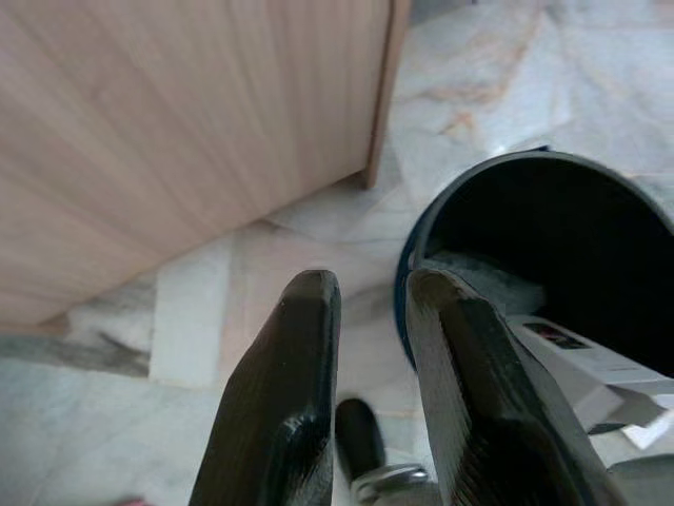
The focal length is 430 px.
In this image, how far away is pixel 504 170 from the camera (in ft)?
1.593

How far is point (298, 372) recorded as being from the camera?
61 millimetres

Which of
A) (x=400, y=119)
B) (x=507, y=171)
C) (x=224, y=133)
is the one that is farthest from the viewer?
(x=400, y=119)

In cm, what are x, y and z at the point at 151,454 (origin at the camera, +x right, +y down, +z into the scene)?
(-29.4, 30.9, 66.7)

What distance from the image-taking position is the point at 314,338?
0.218ft

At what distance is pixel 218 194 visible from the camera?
53.1 centimetres

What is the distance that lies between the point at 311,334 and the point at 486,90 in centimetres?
88.4

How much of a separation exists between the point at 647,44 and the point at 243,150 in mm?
885

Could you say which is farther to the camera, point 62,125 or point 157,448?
point 157,448

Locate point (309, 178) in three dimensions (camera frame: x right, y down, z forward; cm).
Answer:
(-4.6, -10.8, 61.9)

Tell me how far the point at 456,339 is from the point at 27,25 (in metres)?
0.292

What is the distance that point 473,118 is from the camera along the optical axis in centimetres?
81.9

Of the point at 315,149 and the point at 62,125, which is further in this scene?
the point at 315,149

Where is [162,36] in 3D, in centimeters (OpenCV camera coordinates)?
(-11.9, -14.5, 28.6)

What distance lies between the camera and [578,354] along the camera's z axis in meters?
0.460

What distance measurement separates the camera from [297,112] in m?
0.449

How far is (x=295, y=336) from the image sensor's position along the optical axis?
6.7 cm

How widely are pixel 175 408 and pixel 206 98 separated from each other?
1.684 ft

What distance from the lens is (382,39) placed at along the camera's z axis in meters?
0.407

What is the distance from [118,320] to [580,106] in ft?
3.041

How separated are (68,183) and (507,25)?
864 millimetres

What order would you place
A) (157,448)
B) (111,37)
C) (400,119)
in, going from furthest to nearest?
(400,119), (157,448), (111,37)

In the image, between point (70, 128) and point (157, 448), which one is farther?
point (157, 448)
